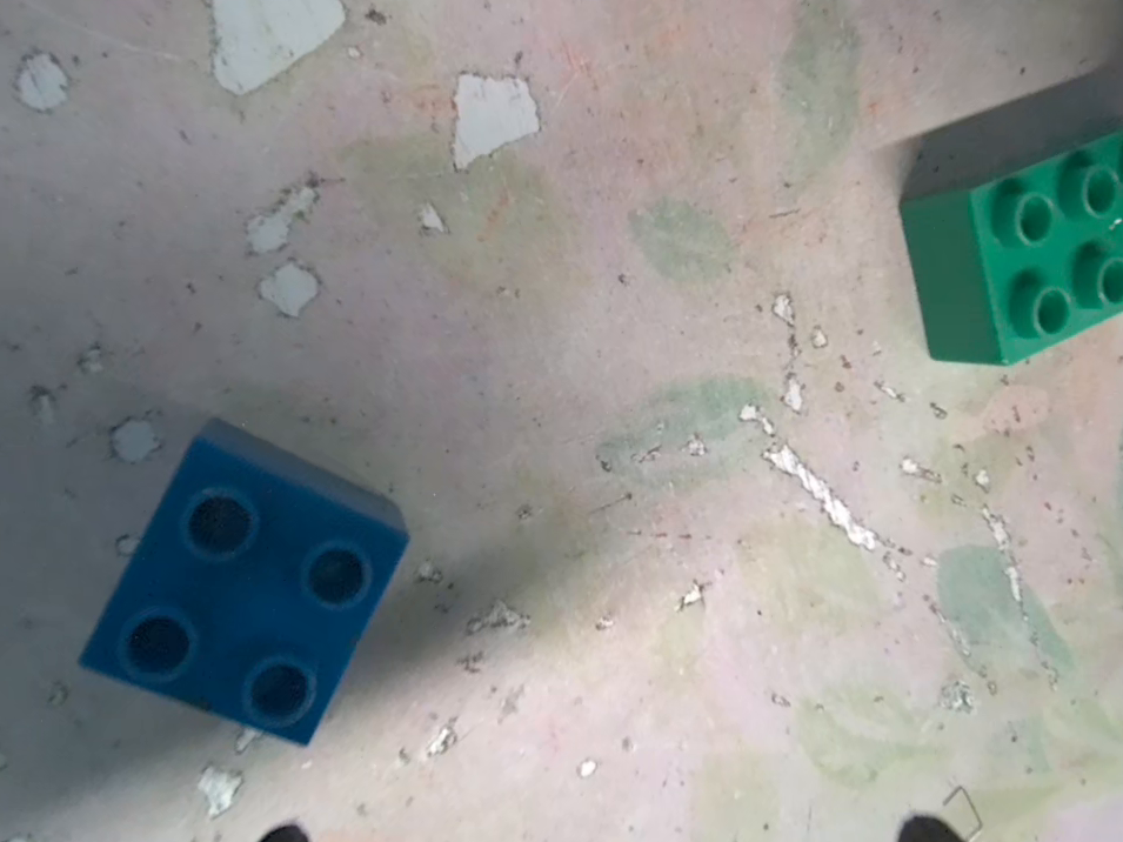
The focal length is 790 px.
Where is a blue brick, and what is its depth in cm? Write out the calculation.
Location: (265, 560)
Opposite edges: (142, 537), (356, 643)
Span in pixels = sqrt((356 - 142)**2 + (643 - 537)**2) = 239 px
Real span ~ 3.1 cm
Distance from the camera = focal length * real span / span in pixels = 790 * 3.1 / 239 = 10.2 cm
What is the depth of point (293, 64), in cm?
11.8
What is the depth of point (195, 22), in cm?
11.3
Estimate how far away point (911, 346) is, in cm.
16.0
